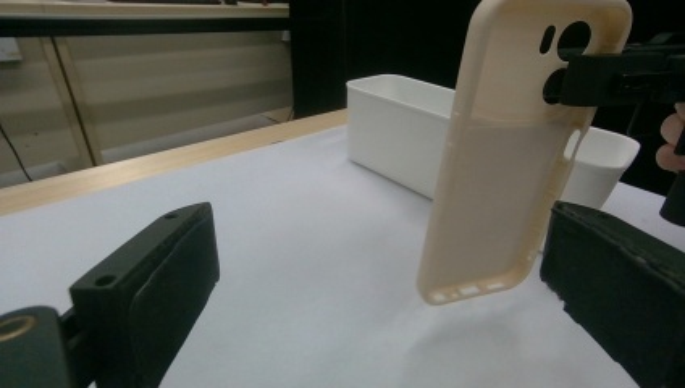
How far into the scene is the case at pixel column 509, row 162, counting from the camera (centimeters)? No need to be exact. That's 18 cm.
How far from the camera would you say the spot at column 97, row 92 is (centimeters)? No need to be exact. Close to 122 cm.
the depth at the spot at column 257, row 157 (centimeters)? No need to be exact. Its depth is about 43 cm.
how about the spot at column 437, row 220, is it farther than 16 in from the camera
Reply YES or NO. NO.
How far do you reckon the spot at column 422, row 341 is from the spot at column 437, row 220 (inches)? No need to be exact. They're about 4 in apart.
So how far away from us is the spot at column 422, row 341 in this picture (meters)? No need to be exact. Estimated at 0.23 m.
